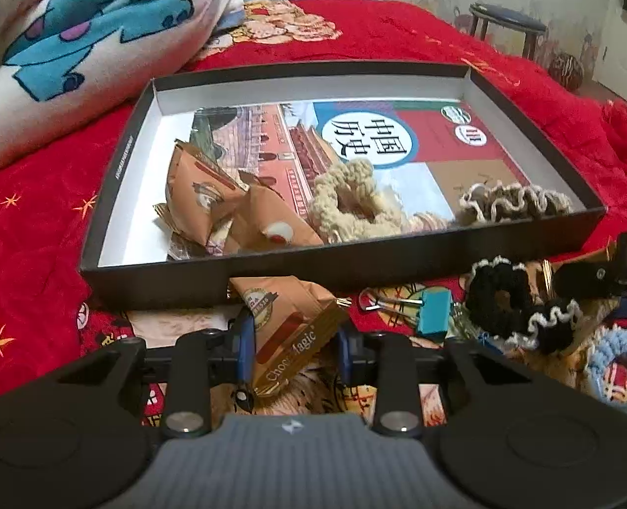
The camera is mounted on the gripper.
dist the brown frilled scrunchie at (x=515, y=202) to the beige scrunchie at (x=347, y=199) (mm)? A straight line from the brown frilled scrunchie at (x=515, y=202) to the beige scrunchie at (x=347, y=199) would be 101 mm long.
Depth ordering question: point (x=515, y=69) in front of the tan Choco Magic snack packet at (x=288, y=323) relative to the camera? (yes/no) no
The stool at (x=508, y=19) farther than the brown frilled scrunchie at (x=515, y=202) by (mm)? The difference in camera distance, the stool at (x=508, y=19) minus the brown frilled scrunchie at (x=515, y=202), is 738 mm.
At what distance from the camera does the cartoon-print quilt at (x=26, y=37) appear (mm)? The cartoon-print quilt at (x=26, y=37) has a depth from the camera of 242 mm.
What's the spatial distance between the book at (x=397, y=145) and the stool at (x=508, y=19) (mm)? The distance from the book at (x=397, y=145) to the stool at (x=508, y=19) is 1116 mm.
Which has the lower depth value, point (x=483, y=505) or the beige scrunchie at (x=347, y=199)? Between point (x=483, y=505) and the beige scrunchie at (x=347, y=199), the one that comes first in depth is point (x=483, y=505).
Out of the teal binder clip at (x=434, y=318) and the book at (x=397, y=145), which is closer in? The teal binder clip at (x=434, y=318) and the book at (x=397, y=145) differ in depth, and the closer of them is the teal binder clip.
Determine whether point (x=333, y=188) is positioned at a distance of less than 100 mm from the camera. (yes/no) no
